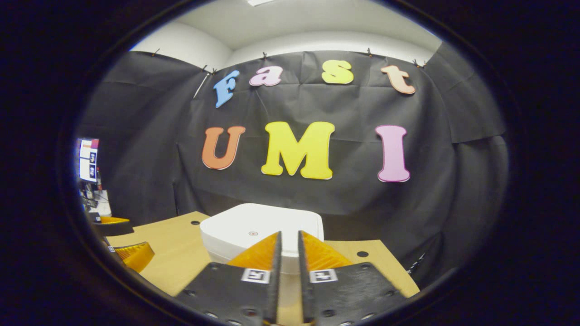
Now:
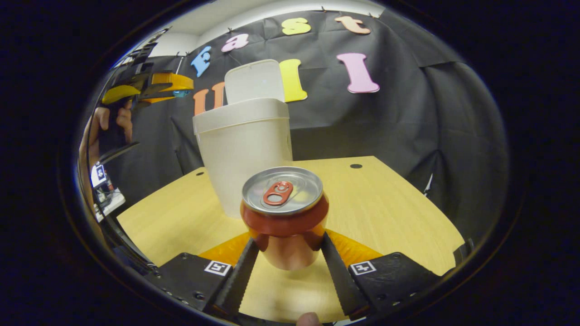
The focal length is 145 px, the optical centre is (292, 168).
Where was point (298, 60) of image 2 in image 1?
[332, 126]
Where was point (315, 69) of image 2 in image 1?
[348, 143]
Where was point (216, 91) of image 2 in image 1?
[232, 136]
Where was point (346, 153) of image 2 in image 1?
[355, 238]
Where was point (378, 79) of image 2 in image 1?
[410, 164]
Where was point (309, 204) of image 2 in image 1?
out of view
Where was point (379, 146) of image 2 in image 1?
[388, 232]
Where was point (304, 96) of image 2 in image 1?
[329, 175]
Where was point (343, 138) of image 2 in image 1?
[356, 225]
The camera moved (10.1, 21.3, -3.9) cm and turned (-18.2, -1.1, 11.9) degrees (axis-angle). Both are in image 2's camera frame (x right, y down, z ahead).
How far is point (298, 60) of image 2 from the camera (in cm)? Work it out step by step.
Same point in image 1: (332, 126)
Lens distortion: too large to triangulate
Estimated depth ≈ 58.0 cm
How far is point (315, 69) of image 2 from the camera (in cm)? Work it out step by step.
Same point in image 1: (348, 143)
Lens distortion: too large to triangulate
Estimated depth ≈ 58.1 cm
